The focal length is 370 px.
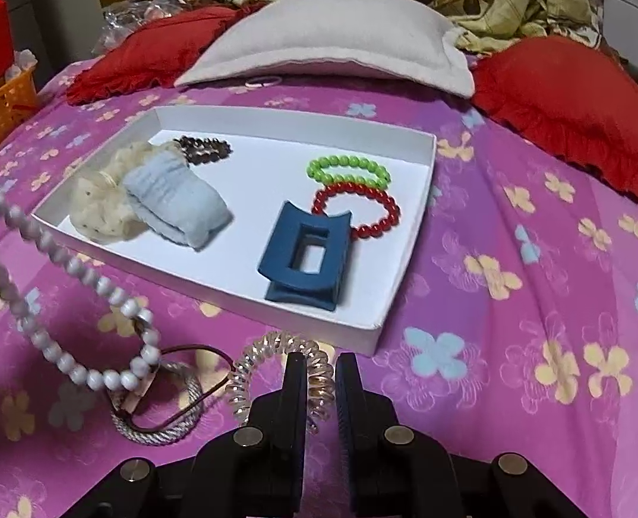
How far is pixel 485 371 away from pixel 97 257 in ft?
0.973

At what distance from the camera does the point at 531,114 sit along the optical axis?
36.8 centimetres

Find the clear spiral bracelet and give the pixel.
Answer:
[268, 368]

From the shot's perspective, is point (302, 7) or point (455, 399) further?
point (302, 7)

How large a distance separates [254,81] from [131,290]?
38.6 cm

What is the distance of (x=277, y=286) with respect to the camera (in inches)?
9.07

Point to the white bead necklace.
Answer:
(84, 302)

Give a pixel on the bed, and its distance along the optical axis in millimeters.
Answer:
(518, 385), 183 millimeters

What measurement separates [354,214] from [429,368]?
0.136 m

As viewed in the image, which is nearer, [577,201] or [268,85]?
[577,201]

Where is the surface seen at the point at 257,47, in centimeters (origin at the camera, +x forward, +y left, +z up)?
(45.1, 8.5, 29.9)

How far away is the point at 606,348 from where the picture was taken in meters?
0.190

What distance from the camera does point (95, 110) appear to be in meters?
0.522

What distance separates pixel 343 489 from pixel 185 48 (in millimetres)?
650

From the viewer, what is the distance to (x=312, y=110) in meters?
0.420

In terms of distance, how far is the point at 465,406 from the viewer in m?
0.179

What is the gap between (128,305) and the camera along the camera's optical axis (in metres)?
0.153

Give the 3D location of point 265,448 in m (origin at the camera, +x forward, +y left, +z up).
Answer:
(0.075, 0.012, -0.043)

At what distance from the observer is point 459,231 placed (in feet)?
0.874

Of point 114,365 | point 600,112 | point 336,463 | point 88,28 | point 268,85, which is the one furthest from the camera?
point 88,28
